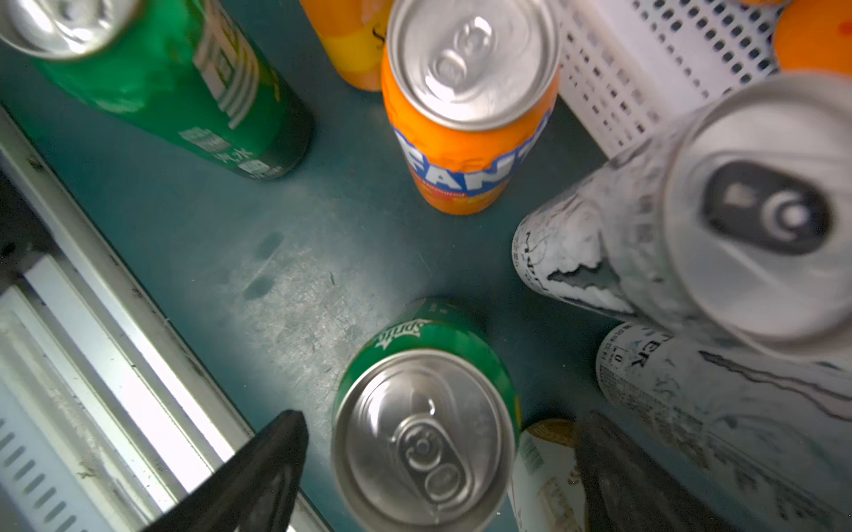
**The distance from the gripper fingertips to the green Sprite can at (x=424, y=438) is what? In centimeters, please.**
0.6

